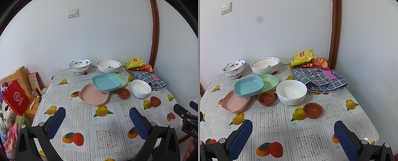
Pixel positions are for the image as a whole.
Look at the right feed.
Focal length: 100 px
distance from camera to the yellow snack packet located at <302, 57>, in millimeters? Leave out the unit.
612

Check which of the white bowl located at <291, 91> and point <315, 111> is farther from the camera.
white bowl located at <291, 91>

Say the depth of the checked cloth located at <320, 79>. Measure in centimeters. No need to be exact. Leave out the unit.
51

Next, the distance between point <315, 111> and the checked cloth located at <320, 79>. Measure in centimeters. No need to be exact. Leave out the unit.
21

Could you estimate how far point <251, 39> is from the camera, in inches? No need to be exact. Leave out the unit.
23

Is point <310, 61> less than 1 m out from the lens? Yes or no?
yes

